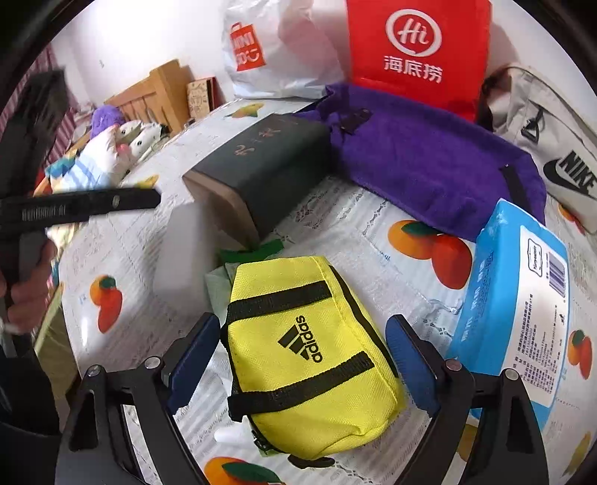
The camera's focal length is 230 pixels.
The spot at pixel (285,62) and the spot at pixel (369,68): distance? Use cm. 14 centimetres
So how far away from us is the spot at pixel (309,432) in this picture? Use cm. 7 centimetres
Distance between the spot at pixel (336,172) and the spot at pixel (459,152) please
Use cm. 19 centimetres
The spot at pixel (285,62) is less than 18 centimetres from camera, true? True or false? false
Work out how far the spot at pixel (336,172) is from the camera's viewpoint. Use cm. 22 centimetres
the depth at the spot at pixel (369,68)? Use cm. 29 centimetres
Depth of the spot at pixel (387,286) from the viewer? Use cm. 17 centimetres
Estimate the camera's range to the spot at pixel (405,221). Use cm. 19 centimetres
